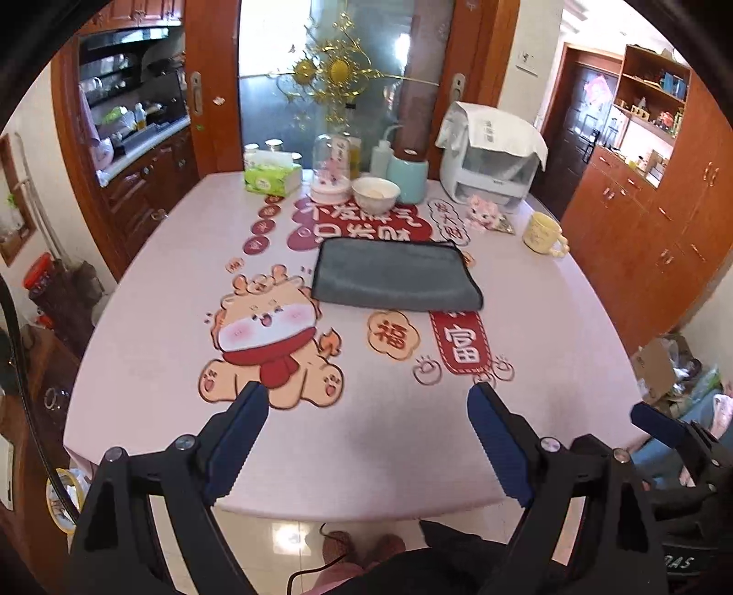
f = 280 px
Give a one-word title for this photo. Tabletop
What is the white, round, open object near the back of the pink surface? A white bowl
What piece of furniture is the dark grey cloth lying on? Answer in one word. Table
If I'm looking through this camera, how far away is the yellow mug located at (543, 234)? Its depth is about 596 mm.
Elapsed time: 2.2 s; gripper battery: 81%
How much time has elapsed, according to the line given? The elapsed time is 2.2 s.
